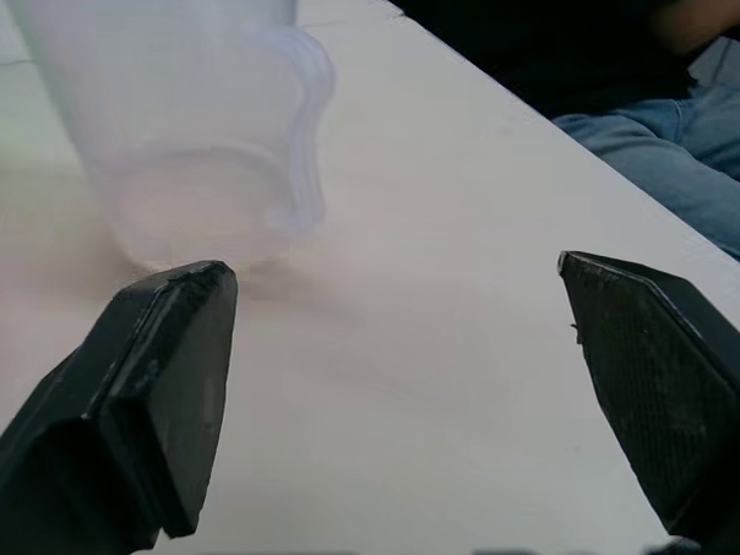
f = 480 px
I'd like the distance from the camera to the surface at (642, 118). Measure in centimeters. Approx. 80.8 cm.
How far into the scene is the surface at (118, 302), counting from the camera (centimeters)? Approx. 7.1 cm.
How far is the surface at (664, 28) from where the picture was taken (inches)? Approx. 31.9 in.
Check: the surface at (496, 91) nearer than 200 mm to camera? No.
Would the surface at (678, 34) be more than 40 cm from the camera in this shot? Yes.
